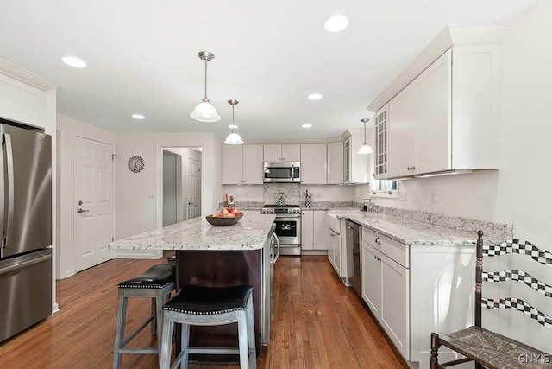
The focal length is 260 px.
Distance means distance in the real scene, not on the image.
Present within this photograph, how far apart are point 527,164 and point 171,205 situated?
5.72 metres

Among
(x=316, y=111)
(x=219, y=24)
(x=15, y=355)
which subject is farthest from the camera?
(x=316, y=111)

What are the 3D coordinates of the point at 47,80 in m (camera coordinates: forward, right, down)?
(2.51, -2.19, -1.00)

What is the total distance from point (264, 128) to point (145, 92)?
199 cm

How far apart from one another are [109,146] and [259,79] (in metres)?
3.50

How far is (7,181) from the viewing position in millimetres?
2146

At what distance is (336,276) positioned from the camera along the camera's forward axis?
12.5ft

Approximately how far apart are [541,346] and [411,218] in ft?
4.86

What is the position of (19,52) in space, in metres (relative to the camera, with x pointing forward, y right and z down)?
(2.03, -2.00, -1.03)

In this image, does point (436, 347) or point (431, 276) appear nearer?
point (436, 347)

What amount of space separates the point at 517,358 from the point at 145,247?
1898mm

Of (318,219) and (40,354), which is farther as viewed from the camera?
(318,219)

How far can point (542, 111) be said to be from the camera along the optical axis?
58.4 inches

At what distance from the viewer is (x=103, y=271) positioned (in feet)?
13.0

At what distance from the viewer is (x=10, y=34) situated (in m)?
1.80

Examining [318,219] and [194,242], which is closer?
[194,242]

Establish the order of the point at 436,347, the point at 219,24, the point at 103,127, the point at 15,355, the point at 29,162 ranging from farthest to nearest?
the point at 103,127
the point at 29,162
the point at 15,355
the point at 219,24
the point at 436,347

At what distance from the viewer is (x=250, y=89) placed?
273 centimetres

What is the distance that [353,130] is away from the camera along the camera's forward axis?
175 inches

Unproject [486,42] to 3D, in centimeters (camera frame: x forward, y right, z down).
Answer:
(174, 140, -94)

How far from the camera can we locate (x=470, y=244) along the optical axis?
1709 millimetres

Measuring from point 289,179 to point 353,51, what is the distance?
3.37 m

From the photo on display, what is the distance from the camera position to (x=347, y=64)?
220 centimetres
